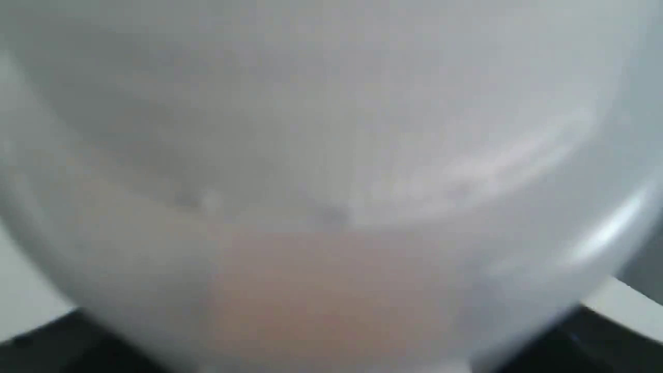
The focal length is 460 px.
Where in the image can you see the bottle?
(331, 155)

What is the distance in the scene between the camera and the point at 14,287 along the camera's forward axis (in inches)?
12.99
